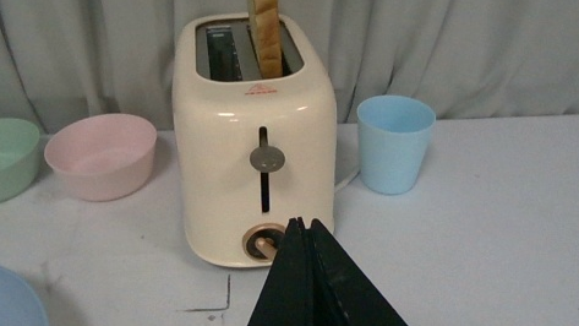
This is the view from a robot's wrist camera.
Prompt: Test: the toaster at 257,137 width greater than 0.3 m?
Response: no

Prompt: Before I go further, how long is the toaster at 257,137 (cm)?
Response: around 18.1 cm

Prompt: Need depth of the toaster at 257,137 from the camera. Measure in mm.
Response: around 349 mm

